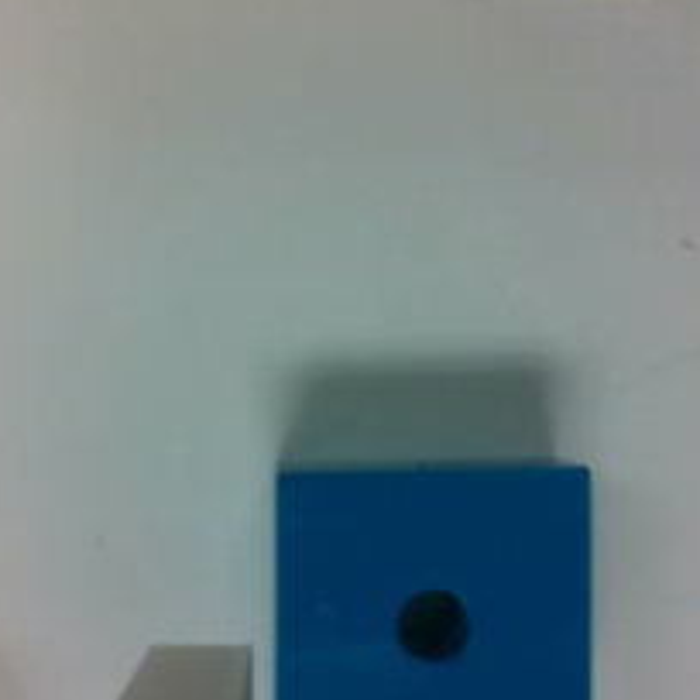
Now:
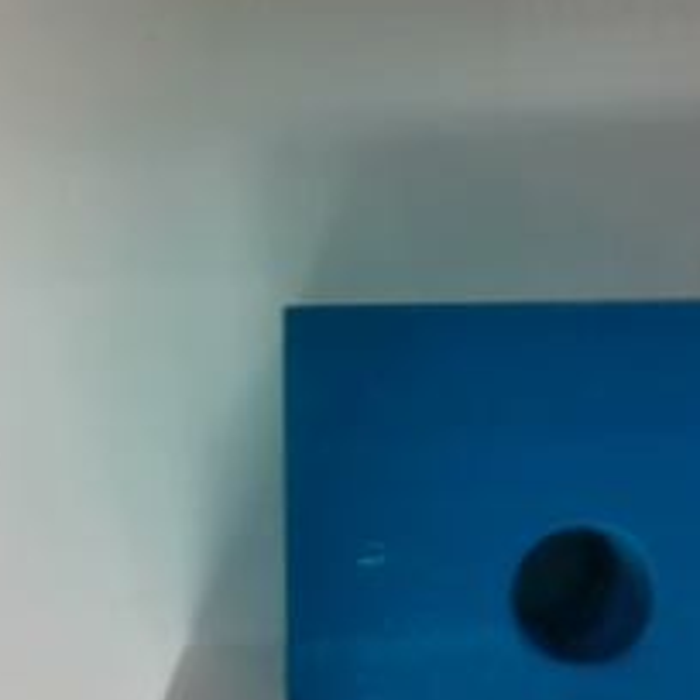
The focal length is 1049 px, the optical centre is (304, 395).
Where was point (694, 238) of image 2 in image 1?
[517, 409]
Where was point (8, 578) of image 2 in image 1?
[116, 608]
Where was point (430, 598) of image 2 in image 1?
[353, 627]
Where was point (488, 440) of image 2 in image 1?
[384, 543]
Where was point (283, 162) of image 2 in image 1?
[276, 366]
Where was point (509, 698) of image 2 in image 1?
[394, 679]
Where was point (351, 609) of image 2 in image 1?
[311, 632]
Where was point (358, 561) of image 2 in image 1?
[315, 607]
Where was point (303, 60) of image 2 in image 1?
[288, 306]
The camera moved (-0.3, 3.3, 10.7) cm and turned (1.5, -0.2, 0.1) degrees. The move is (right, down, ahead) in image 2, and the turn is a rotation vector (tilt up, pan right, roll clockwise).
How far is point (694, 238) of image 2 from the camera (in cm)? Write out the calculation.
In image 1: (517, 409)
Lens distortion: small
Without the rotation = (517, 409) rotated by (-1.5, 0.2, -0.1) degrees = (521, 436)
Shift in y = 436 − 238 = 198 px
Pixels from centre = 436 − 395 = 41 px
Depth = (focal length × move down − pixels from centre × move ahead) ÷ shift = (1049 × 3.3 − 41 × 10.7) ÷ 198 = (3461.7 − 438.7) ÷ 198 = 3023 ÷ 198 = 15.3 cm
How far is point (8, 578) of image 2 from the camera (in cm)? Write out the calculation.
In image 1: (116, 608)
Lens distortion: small
Without the rotation = (116, 608) rotated by (-1.5, 0.2, -0.1) degrees = (119, 637)
Shift in x = 119 − 8 = 111 px
Pixels from centre = 119 − 304 = -185 px
Depth = (focal length × move right − pixels from centre × move ahead) ÷ shift = (1049 × (-0.3) − (-185) × 10.7) ÷ 111 = (-314.7 − (-1979.5)) ÷ 111 = 1664.8 ÷ 111 = 15.0 cm
